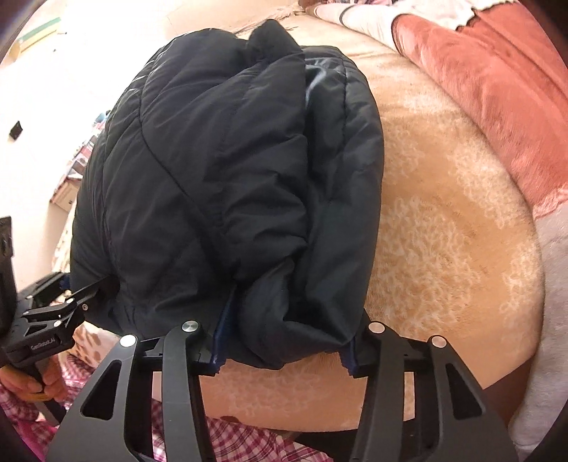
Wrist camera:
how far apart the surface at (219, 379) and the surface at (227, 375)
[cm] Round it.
Roughly 1 centimetre in a straight line.
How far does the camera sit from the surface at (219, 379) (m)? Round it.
Somewhere near 0.15 metres.
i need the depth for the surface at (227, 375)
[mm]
Depth: 152 millimetres.
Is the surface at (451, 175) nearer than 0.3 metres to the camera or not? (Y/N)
Y
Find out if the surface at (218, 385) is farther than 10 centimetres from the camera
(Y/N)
Y
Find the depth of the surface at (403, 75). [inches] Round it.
About 10 inches.
